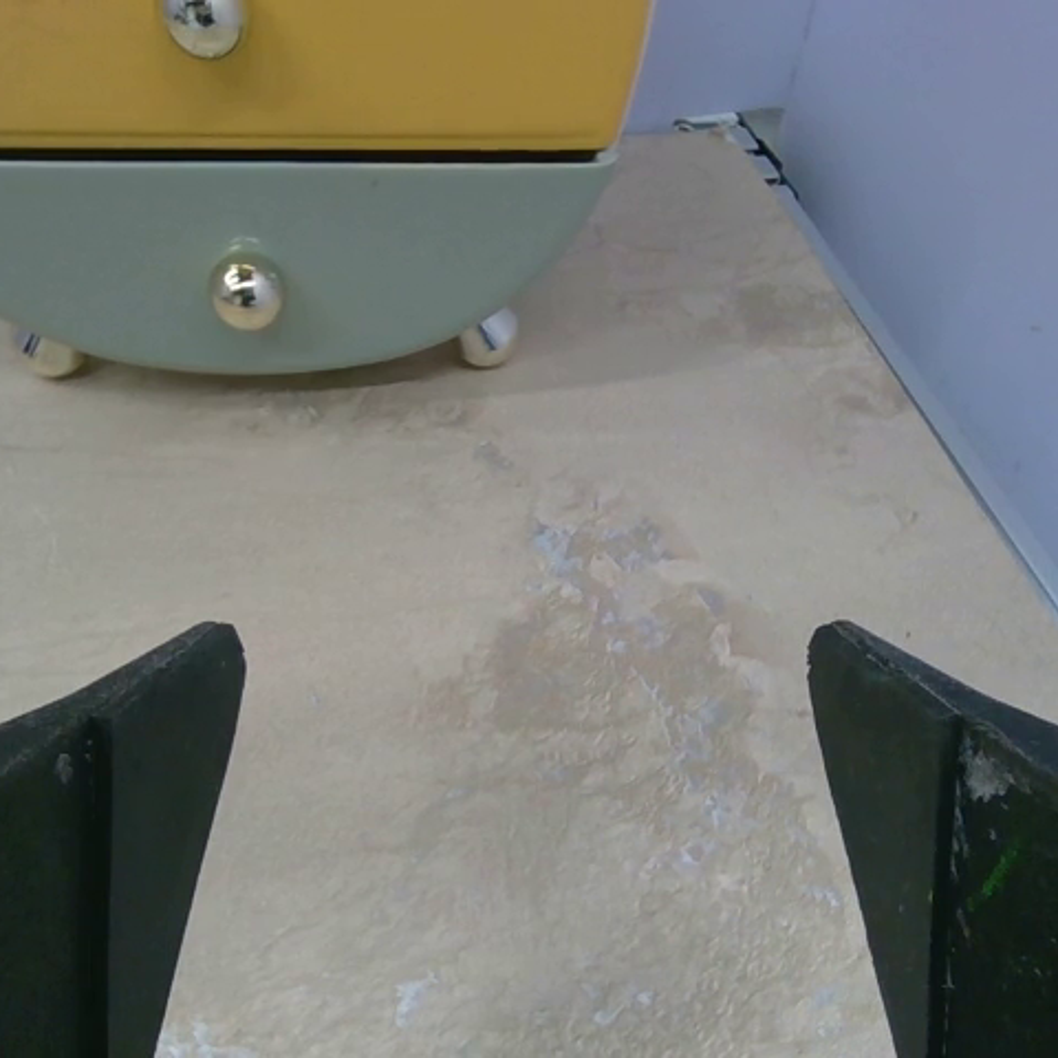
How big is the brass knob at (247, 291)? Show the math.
Actual size: about 2.1 cm
Endpoints: (247, 256), (247, 329)
Size in pixels = 329 - 256 = 73 px
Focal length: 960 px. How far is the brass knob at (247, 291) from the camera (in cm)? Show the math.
Distance from the camera = focal length * actual size / size in pixels = 960 * 2.1 / 73 = 27.6 cm
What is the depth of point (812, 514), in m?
0.32
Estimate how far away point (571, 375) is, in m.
0.36
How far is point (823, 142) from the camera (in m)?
0.48
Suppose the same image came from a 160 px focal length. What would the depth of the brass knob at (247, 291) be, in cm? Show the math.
Distance from the camera = focal length * actual size / size in pixels = 160 * 2.1 / 73 = 4.6 cm
